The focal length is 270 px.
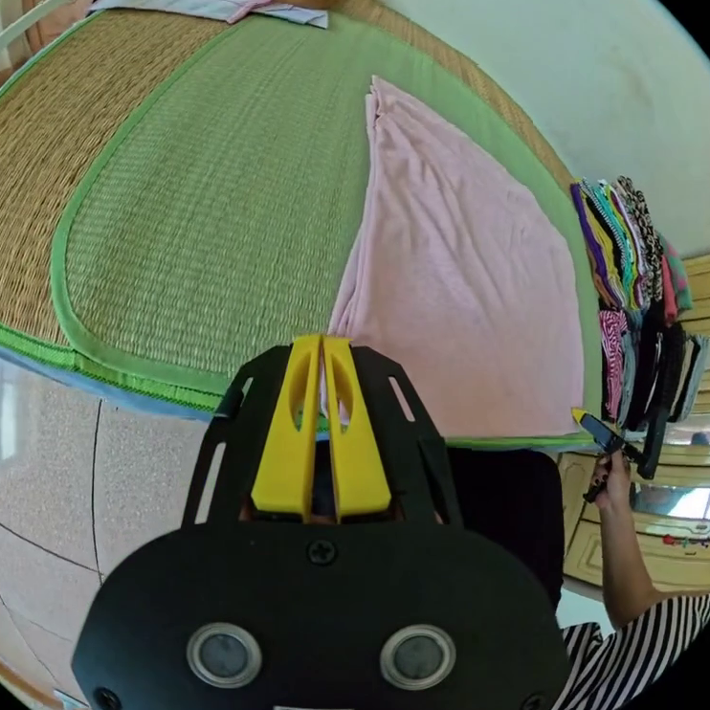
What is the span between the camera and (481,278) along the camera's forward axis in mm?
469

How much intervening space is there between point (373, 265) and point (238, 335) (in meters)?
0.196

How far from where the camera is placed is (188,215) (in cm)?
24.4

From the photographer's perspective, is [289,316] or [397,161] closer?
[289,316]

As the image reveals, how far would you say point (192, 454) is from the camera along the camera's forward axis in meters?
0.917

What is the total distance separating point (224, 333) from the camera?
10.23 inches

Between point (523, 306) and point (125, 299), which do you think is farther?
point (523, 306)

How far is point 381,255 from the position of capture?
1.161 feet

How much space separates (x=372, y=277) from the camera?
13.65 inches

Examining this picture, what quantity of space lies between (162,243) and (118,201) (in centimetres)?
8.4

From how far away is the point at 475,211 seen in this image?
49.1cm

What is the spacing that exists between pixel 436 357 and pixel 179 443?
1.029m

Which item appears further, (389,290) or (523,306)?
(523,306)

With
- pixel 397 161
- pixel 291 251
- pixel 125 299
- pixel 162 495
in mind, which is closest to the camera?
pixel 125 299

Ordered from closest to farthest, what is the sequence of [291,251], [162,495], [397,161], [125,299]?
[125,299] → [291,251] → [397,161] → [162,495]

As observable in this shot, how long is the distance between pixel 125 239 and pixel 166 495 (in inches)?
43.04

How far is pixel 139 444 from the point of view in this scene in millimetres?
819

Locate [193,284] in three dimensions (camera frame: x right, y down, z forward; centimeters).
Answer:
(-17.0, -7.5, 24.7)

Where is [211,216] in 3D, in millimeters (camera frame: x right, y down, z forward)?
(-163, -162, 258)

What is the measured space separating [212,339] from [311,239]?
17.4cm

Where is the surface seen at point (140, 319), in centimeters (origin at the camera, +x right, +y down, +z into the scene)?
(-21.9, -3.7, 21.7)

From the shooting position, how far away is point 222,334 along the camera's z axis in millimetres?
259

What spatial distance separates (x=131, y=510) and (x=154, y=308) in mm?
1158
